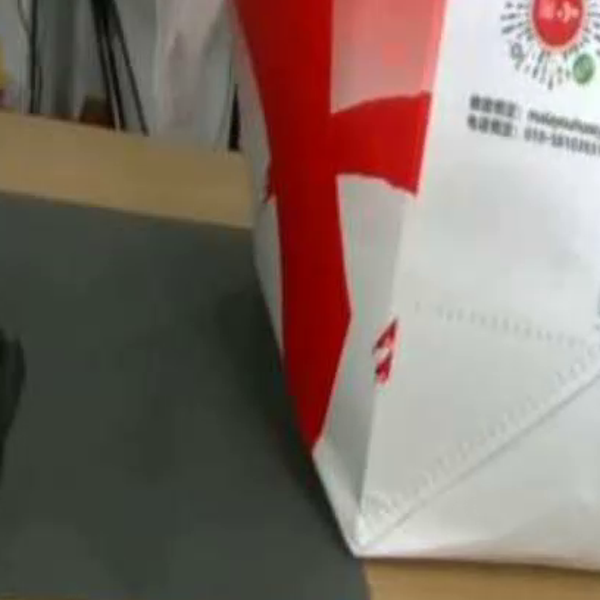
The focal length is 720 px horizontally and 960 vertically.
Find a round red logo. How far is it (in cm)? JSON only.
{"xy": [558, 11], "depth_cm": 26.3}
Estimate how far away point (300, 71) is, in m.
0.297
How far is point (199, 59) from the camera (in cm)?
35.7
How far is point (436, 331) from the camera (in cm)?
29.6
